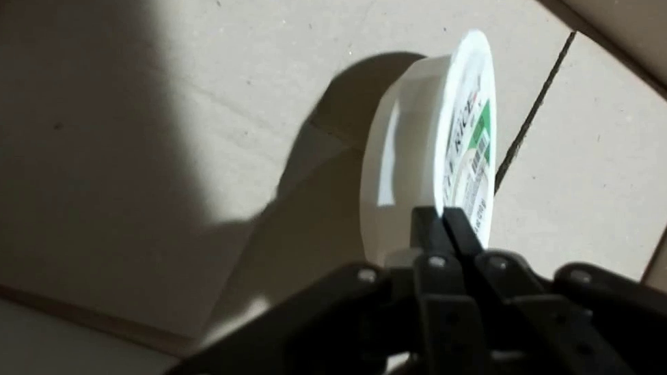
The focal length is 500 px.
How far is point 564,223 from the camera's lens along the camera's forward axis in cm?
30.3

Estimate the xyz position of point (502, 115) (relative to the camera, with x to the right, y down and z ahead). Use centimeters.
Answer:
(9.5, -4.0, 28.0)

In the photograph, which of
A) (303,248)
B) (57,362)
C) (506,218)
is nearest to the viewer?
(57,362)

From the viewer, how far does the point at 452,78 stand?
176 mm

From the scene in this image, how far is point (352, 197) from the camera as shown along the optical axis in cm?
25.8

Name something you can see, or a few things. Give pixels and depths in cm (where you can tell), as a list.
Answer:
- white tub (402, 144): 17.3 cm
- lid (471, 137)

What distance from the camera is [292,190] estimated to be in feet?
0.811

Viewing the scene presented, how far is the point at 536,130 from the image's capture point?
0.945ft

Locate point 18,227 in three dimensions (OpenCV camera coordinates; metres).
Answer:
(-0.130, 0.017, 0.211)

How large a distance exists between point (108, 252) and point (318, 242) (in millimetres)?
96

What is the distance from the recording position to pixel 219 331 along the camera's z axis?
0.243 meters

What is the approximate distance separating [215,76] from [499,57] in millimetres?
154

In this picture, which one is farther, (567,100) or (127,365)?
(567,100)

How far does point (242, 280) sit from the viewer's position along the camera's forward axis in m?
0.244

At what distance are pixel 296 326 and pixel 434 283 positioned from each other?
3.5cm

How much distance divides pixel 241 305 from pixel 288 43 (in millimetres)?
128

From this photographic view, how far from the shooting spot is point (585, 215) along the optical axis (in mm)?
307

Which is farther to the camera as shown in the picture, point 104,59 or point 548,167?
point 548,167
